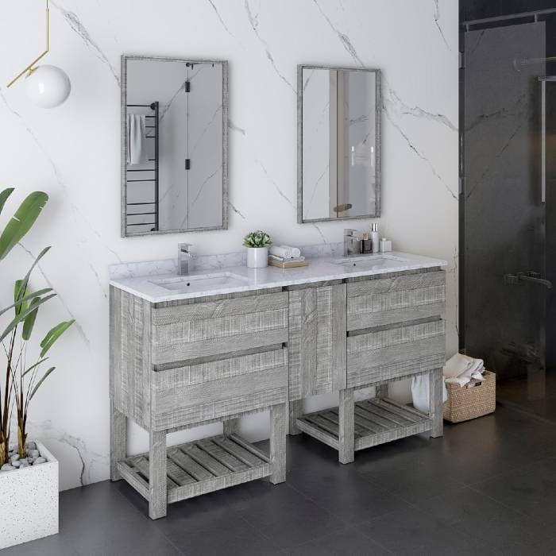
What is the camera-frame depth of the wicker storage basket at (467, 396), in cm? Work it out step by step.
Opposite edges: (485, 370), (485, 416)
Actual span across the line of sight ~ 23.9 cm
Span in pixels = 416 - 370 = 46 px
Focal length ~ 800 px
Distance from the camera = focal length * actual span / span in pixels = 800 * 23.9 / 46 = 415.7 cm
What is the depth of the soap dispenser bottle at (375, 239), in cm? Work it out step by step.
Opposite edges: (373, 222), (377, 253)
Actual span across the line of sight ~ 15.8 cm
Span in pixels = sqrt((377 - 373)**2 + (253 - 222)**2) = 31 px
Distance from the camera = focal length * actual span / span in pixels = 800 * 15.8 / 31 = 407.7 cm
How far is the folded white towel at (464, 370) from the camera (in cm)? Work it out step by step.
Opposite edges: (443, 370), (484, 370)
Actual span across the line of sight ~ 22.4 cm
Span in pixels = 484 - 443 = 41 px
Distance from the camera = focal length * actual span / span in pixels = 800 * 22.4 / 41 = 437.1 cm
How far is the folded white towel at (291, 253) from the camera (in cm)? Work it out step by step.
Opposite edges: (285, 252), (301, 252)
Actual span across the line of sight ~ 7.4 cm
Span in pixels = 301 - 285 = 16 px
Distance from the camera = focal length * actual span / span in pixels = 800 * 7.4 / 16 = 370.0 cm
